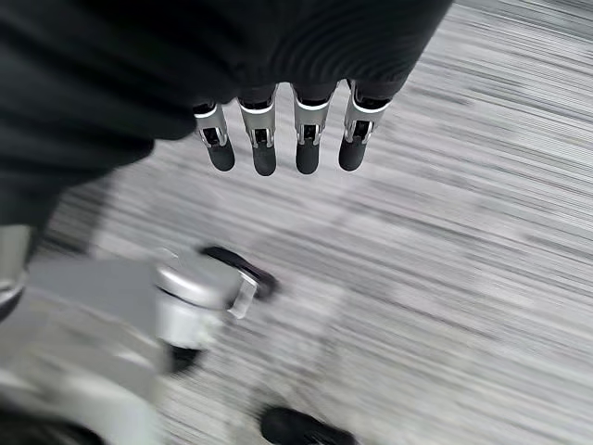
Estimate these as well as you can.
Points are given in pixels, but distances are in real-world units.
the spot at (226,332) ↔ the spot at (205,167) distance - 13.7 inches
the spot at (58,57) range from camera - 2.5 inches
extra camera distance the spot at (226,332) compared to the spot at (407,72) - 19.7 inches
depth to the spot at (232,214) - 24.0 inches
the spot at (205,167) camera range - 24.5 inches
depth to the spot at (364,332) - 22.1 inches
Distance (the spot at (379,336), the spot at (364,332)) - 1.1 inches
